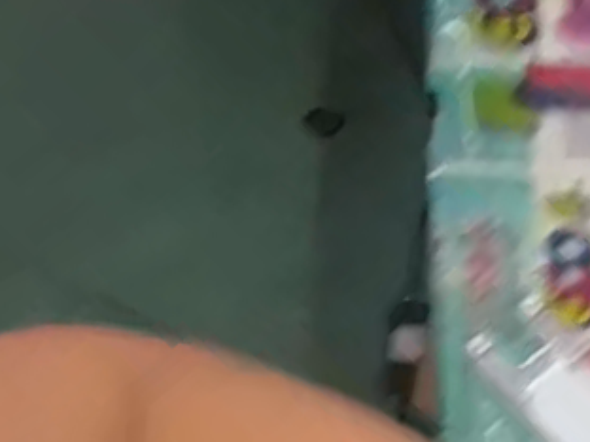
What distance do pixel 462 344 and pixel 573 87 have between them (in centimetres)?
16.5

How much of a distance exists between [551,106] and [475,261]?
0.103 metres

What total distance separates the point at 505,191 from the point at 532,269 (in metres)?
0.045

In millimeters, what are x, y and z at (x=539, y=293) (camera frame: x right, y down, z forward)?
(104, 31, 469)

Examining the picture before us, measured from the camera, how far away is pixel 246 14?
190.3 cm

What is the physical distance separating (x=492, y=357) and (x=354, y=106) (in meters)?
1.113

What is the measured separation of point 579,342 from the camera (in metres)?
0.458

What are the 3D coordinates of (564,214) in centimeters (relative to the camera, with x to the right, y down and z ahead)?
(12.2, -0.3, 49.8)

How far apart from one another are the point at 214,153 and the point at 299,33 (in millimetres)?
303

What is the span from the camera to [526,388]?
44.1 centimetres

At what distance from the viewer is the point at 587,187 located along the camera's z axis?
1.671ft

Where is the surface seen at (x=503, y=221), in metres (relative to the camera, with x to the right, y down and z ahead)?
(0.094, 0.000, 0.496)

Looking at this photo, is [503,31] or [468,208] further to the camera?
[503,31]

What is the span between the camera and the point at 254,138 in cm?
206.5

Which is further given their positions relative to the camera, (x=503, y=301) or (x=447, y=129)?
(x=447, y=129)

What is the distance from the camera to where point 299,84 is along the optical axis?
2017 mm

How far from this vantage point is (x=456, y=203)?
1.668 ft

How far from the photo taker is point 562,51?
0.562m

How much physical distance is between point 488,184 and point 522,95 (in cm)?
6.1

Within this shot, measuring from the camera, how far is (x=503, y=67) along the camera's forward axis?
1.828 ft
